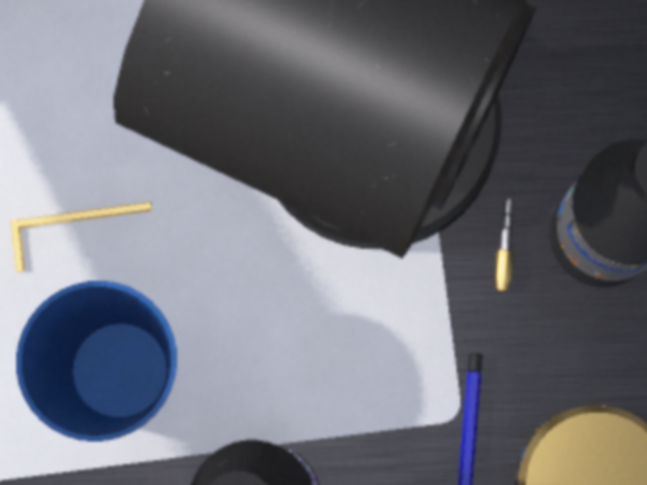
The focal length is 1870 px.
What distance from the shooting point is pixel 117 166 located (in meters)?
1.06

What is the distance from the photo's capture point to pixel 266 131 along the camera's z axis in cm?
63.4

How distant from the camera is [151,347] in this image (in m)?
1.04

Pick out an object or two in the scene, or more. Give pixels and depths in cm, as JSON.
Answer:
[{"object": "bottle", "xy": [628, 209], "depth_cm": 86.5}, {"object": "cup", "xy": [96, 361], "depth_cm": 104.0}]

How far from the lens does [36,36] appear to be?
106.7 centimetres

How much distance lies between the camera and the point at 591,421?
1.00m
